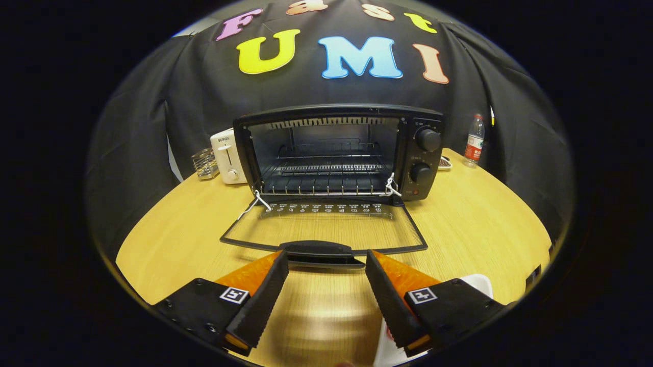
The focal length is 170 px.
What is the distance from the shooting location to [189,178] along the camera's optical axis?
1.659 ft

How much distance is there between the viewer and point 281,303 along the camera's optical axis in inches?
5.85

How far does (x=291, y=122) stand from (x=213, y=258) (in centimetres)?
27.5

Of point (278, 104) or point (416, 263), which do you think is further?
point (278, 104)

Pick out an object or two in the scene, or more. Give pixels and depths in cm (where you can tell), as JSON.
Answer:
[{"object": "black toaster oven", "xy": [340, 152]}, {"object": "small wire rack", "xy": [204, 163]}, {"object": "round wooden table", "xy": [475, 225]}, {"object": "plastic water bottle", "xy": [475, 141]}, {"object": "white pop-up toaster", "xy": [228, 155], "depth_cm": 34.1}, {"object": "white plate", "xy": [480, 283]}]

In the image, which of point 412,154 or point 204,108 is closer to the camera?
point 412,154

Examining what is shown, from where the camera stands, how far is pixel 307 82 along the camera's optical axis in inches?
21.13

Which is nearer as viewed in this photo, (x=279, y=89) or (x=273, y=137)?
(x=273, y=137)

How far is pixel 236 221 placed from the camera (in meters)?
0.214

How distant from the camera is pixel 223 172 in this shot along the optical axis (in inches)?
14.59

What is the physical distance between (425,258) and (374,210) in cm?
13.1

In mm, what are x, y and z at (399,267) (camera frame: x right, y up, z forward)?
(51, -66, 105)

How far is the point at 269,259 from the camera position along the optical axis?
0.123m

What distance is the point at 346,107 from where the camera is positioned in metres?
0.198

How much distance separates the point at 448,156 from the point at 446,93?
0.410 m

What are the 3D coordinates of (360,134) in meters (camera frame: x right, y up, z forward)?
(0.084, 0.180, 0.445)

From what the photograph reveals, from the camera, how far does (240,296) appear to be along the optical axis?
2.39 inches

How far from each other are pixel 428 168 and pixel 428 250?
147 millimetres
